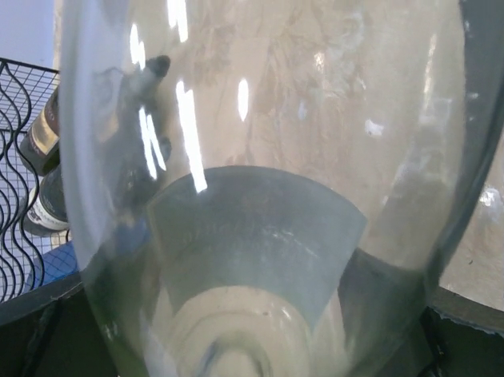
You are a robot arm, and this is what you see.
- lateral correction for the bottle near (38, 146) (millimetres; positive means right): -291
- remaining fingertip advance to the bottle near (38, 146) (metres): 0.269
